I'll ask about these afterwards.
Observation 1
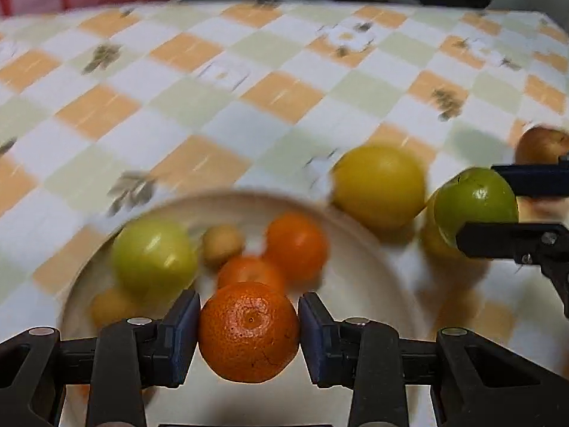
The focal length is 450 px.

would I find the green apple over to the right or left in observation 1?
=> left
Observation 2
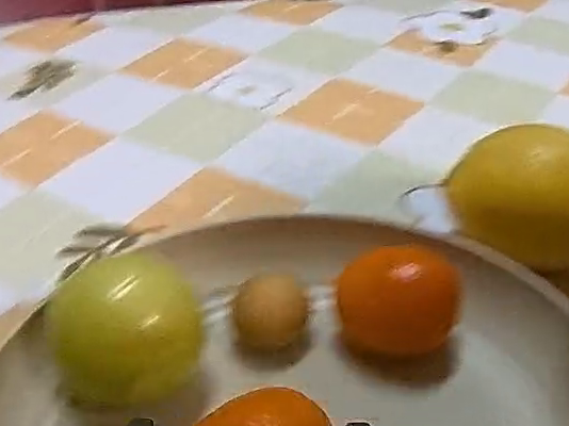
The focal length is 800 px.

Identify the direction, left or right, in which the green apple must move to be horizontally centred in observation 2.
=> right
